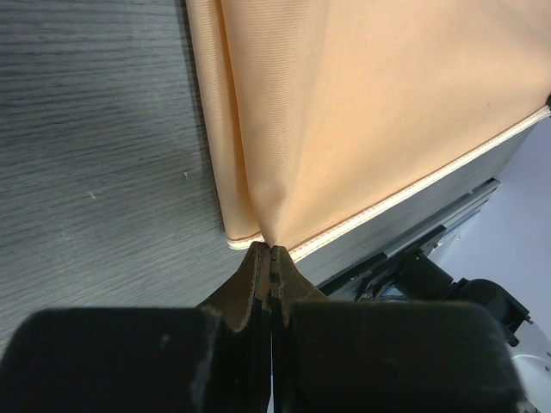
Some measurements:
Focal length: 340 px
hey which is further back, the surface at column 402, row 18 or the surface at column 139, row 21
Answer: The surface at column 402, row 18
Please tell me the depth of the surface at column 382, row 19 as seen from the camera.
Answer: 14.2 centimetres
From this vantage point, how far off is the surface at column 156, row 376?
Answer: 3.0 centimetres
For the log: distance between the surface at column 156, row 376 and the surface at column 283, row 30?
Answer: 10.5 centimetres
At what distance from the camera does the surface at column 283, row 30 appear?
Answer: 10.6 centimetres
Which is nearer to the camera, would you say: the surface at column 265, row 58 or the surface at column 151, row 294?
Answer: The surface at column 265, row 58
